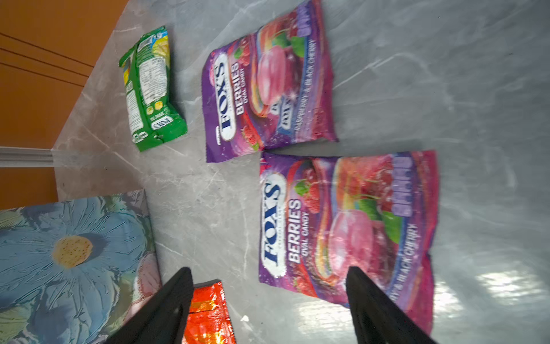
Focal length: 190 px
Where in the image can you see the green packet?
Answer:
(149, 89)
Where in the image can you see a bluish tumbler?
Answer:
No bluish tumbler visible
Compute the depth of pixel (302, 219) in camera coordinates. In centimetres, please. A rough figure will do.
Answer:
17 cm
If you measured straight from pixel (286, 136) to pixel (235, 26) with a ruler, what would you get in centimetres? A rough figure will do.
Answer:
17 cm
